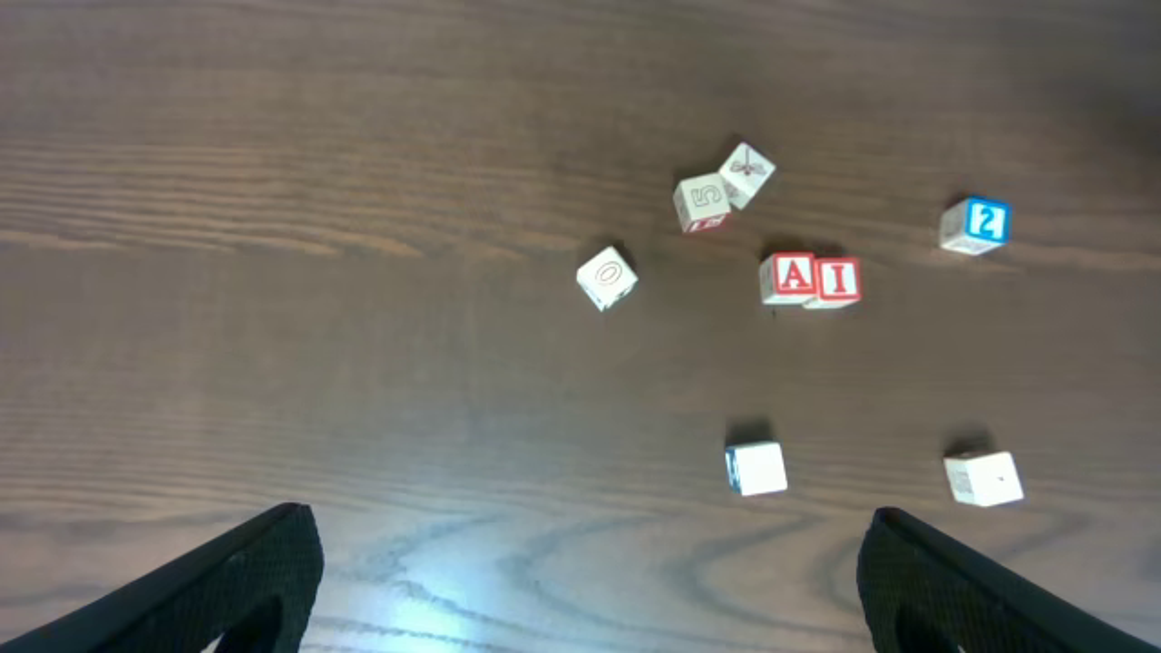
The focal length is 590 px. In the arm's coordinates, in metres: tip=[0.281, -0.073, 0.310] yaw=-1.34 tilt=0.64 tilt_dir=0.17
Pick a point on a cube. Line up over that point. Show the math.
Cube: at (606, 278)
Spot straight below the gripper: (559, 457)
Error right in the picture ≈ 0.029 m
Error up in the picture ≈ 0.120 m
Picture right, in the arm's axes = (cos(yaw), sin(yaw)) = (cos(-1.34), sin(-1.34)) = (0.229, -0.973)
Picture up, in the arm's axes = (-sin(yaw), cos(yaw)) = (0.973, 0.229)
Move = error right × picture right + error up × picture up = 0.029 × (0.229, -0.973) + 0.120 × (0.973, 0.229) = (0.123, -0.001) m
Target = tip + move = (0.281, -0.073) + (0.123, -0.001) = (0.404, -0.074) m
Distance to move = √(0.123² + (-0.001)²) = 0.123 m
Lined up already (within 0.02 m)? 0.123 ≥ 0.02, so no
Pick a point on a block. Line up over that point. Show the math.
Block: at (976, 220)
Spot straight below the gripper: (559, 457)
Error right in the picture ≈ 0.291 m
Error up in the picture ≈ 0.169 m
Picture right, in the arm's axes = (cos(yaw), sin(yaw)) = (cos(-1.34), sin(-1.34)) = (0.229, -0.973)
Picture up, in the arm's axes = (-sin(yaw), cos(yaw)) = (0.973, 0.229)
Move = error right × picture right + error up × picture up = 0.291 × (0.229, -0.973) + 0.169 × (0.973, 0.229) = (0.231, -0.244) m
Target = tip + move = (0.281, -0.073) + (0.231, -0.244) = (0.512, -0.317) m
Distance to move = √(0.231² + (-0.244)²) = 0.336 m
Lined up already (within 0.02 m)? 0.336 ≥ 0.02, so no
